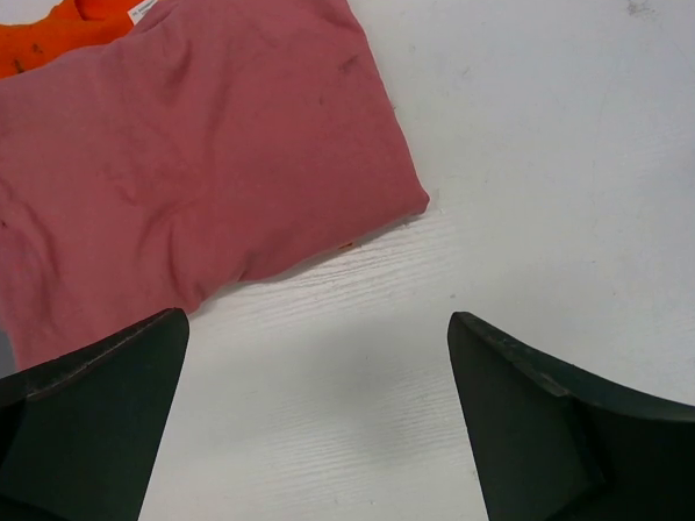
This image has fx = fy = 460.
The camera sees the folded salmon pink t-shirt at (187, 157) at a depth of 31 cm.
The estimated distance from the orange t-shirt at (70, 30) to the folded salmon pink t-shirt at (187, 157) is 13 cm.
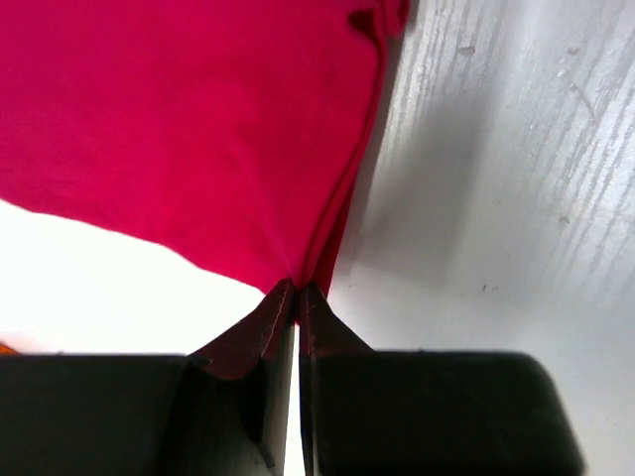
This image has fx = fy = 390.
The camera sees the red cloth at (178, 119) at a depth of 17 cm.
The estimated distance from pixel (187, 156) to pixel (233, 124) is 3 cm.
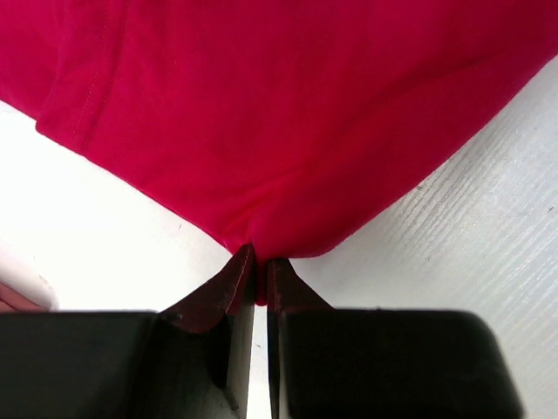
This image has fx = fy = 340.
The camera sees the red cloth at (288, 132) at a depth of 15 cm.
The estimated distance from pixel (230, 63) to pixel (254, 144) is 4 cm.
